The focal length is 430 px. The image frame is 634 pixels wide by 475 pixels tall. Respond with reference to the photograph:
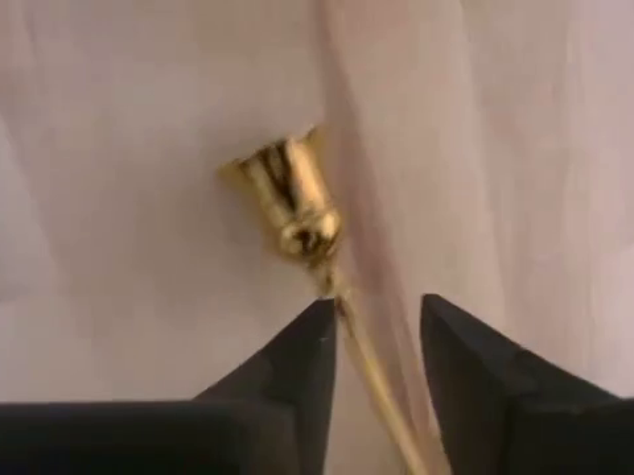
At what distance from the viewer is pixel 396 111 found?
0.451 ft

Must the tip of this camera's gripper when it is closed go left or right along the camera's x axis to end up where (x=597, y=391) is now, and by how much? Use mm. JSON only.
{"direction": "right", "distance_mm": 25}

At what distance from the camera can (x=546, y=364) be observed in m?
0.068

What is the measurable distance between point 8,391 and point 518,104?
184mm

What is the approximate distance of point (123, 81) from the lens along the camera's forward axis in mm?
119

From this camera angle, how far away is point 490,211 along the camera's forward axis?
15.1cm

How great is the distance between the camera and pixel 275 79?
0.419 feet

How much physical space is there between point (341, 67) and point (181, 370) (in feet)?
0.348

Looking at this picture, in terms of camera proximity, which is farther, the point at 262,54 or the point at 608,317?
the point at 608,317

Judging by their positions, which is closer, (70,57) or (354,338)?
(70,57)

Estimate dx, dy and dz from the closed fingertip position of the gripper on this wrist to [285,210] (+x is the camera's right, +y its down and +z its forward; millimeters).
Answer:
(-25, -27, 10)

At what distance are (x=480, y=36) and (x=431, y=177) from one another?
0.162 feet

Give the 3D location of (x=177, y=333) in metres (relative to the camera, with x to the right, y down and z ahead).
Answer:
(-0.042, 0.029, 0.133)

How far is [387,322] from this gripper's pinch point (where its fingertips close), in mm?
42

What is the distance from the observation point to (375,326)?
147mm

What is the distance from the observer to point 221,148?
5.02 inches

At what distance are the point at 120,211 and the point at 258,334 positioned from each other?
5.4 centimetres

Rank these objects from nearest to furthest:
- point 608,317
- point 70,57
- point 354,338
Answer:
1. point 70,57
2. point 354,338
3. point 608,317

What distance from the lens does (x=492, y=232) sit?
0.153 m

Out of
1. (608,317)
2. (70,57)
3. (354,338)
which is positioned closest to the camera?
(70,57)

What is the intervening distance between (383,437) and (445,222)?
0.081m

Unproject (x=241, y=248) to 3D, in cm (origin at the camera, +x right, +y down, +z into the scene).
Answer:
(-2.2, 0.3, 12.9)

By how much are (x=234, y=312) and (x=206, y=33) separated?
81 millimetres

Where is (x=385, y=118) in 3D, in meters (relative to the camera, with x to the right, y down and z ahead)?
(0.022, -0.038, 0.137)

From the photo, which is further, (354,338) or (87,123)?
(354,338)

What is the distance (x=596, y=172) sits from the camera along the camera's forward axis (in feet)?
0.521

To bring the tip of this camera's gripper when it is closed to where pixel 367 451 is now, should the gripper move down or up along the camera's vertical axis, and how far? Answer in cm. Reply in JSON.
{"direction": "down", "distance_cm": 5.9}
